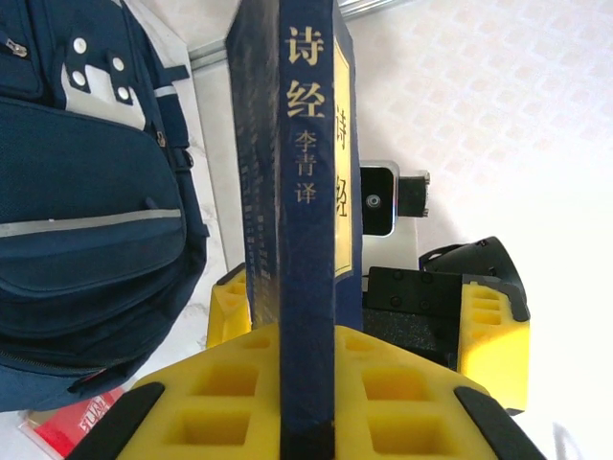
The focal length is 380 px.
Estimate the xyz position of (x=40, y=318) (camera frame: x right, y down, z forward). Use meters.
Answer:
(-0.194, 0.066, 0.272)

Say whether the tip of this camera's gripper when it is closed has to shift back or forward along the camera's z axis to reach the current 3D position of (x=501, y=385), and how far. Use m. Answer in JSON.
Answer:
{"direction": "forward", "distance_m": 0.039}

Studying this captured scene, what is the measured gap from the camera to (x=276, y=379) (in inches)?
2.62

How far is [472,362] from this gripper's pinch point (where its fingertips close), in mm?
69

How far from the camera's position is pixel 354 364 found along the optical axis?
7.0cm

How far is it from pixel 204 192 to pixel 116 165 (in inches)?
12.66

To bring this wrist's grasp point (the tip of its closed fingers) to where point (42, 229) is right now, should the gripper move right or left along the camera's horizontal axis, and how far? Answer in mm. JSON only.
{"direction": "left", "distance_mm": 197}

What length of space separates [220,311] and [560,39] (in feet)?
2.411

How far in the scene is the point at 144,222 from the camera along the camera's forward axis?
382mm

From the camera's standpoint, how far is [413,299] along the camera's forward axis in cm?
20.9

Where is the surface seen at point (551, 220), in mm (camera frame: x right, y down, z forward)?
(405, -12, 612)

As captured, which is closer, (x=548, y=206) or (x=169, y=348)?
(x=169, y=348)

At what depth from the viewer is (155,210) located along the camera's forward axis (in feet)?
1.335

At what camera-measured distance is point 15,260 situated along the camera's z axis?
9.91 inches

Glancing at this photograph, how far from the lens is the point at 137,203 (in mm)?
389

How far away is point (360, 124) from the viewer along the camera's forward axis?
2.330 feet

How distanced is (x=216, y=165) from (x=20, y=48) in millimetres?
488

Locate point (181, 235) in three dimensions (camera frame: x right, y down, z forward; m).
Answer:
(-0.146, 0.008, 0.441)

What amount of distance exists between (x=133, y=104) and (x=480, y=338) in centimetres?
44.6

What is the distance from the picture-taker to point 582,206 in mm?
598

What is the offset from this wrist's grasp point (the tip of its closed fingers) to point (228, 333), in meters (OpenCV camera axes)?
(-0.034, 0.015, 0.065)

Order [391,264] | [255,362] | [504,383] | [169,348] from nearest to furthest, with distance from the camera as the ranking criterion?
[255,362]
[504,383]
[391,264]
[169,348]

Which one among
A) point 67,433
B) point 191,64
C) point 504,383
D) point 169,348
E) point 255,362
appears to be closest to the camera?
point 255,362

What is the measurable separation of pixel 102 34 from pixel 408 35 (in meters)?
0.517

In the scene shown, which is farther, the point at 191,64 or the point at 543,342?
the point at 191,64

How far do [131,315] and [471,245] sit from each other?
1.008 feet
